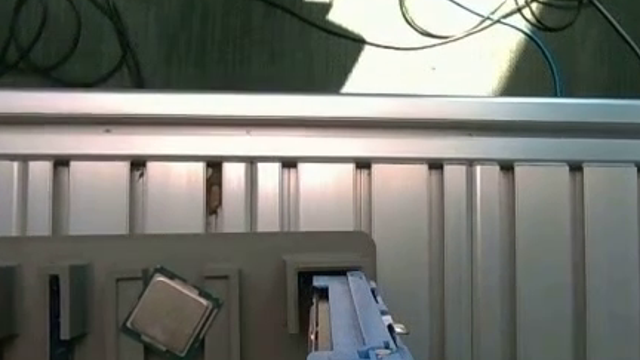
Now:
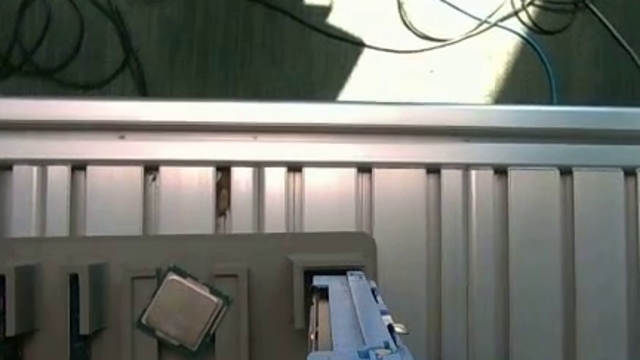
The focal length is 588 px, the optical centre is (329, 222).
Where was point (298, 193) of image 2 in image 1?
[293, 190]
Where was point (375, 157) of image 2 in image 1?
[374, 152]
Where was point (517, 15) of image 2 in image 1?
[520, 12]
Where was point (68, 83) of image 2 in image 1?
[65, 81]
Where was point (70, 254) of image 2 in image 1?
[51, 254]
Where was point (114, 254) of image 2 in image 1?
[98, 254]
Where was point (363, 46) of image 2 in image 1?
[364, 43]
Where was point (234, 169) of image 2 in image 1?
[226, 165]
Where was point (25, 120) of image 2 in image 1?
[5, 113]
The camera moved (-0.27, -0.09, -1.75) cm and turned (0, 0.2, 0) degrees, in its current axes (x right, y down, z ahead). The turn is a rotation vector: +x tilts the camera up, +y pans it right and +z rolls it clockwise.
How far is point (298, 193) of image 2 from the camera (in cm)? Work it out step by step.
Match in image 1: (293, 190)
Lens distortion: small
Corrected for the turn = (293, 190) rotated by (0, -0.2, 0) degrees = (291, 190)
Parallax in x = 291 - 298 = -7 px, too small to triangulate
Estimated depth ≈ 33.4 cm
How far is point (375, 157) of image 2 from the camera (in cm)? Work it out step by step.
Match in image 1: (374, 152)
Lens distortion: small
Corrected for the turn = (374, 152) rotated by (0, -0.2, 0) degrees = (372, 152)
Parallax in y = 152 - 157 = -5 px, too small to triangulate
Estimated depth ≈ 33.6 cm
